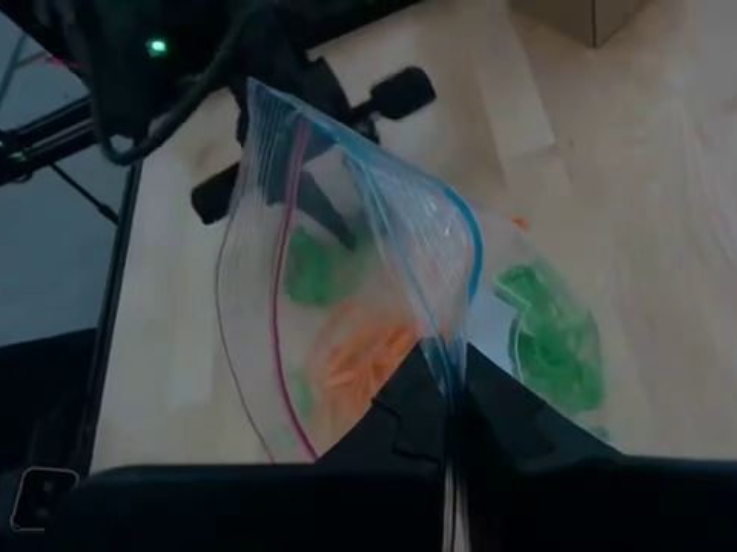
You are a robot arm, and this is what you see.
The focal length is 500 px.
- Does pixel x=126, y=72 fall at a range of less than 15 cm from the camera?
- No.
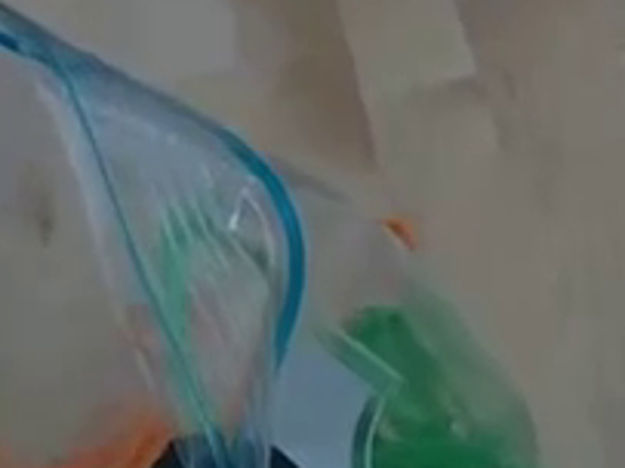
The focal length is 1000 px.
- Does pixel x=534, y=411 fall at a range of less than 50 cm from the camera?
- Yes.
